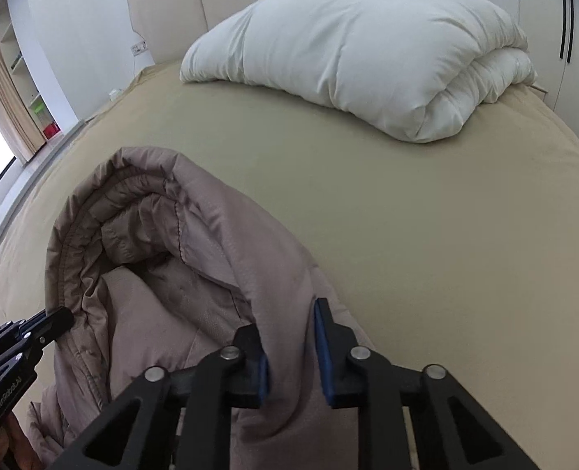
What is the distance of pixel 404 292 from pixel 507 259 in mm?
125

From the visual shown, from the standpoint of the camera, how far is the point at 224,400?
2.37 inches

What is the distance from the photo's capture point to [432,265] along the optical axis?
20.2 cm

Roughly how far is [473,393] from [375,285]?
0.130 m

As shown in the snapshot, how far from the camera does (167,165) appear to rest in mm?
139

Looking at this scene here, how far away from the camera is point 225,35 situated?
45.1cm

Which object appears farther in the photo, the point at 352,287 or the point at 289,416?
the point at 352,287

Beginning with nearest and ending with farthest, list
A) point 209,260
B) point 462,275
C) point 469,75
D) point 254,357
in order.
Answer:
point 254,357 < point 209,260 < point 462,275 < point 469,75

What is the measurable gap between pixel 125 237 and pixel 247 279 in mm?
147

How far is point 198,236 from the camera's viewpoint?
147 mm

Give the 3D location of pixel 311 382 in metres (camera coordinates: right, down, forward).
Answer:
(0.009, 0.064, 0.096)

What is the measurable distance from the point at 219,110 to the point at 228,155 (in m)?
0.201

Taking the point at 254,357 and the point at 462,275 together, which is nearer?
the point at 254,357

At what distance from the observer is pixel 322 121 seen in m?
0.377

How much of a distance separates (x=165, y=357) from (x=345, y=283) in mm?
158

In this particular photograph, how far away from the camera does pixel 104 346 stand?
0.531ft

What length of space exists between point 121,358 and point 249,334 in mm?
155

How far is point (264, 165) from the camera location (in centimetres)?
33.1

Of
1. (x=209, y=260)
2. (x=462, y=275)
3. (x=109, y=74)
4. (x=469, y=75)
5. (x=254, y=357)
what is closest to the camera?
(x=254, y=357)

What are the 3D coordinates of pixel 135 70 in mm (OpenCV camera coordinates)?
(-1099, -1187, 1274)

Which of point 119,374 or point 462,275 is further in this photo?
point 462,275

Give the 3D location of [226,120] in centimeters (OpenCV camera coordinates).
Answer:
(-12.2, -22.1, 44.5)

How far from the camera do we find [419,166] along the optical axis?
278mm
